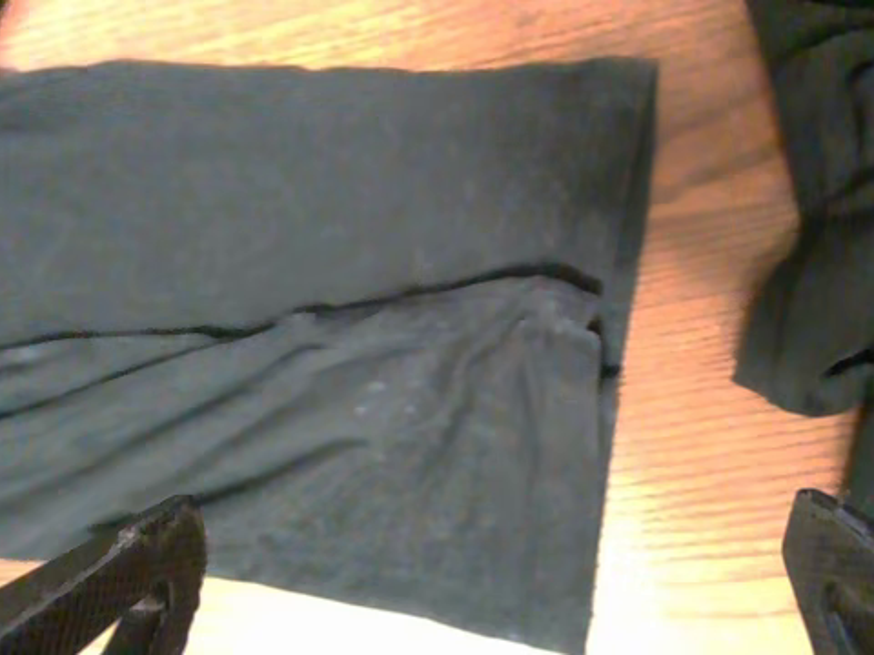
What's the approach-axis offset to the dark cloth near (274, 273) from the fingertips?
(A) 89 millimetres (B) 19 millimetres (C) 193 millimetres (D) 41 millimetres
C
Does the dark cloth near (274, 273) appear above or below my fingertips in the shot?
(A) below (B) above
B
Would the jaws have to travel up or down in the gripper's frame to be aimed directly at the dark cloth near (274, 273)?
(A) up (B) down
B
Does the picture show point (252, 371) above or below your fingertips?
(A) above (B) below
A
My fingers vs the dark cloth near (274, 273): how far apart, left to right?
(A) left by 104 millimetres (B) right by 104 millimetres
A
